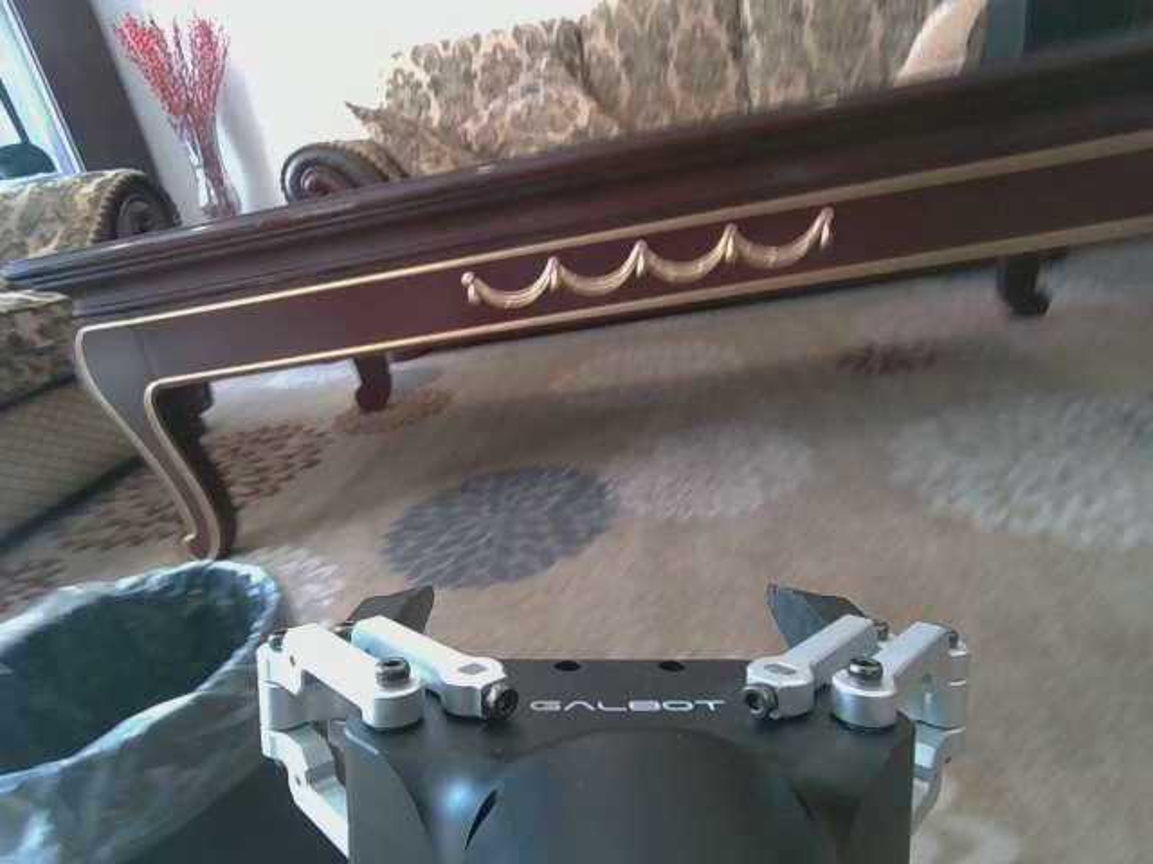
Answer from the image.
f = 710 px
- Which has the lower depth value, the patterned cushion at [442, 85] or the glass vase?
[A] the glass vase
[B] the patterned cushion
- B
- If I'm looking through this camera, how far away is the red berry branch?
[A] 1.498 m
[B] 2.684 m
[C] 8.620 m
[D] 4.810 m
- B
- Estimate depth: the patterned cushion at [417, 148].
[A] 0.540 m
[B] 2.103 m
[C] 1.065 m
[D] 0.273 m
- B
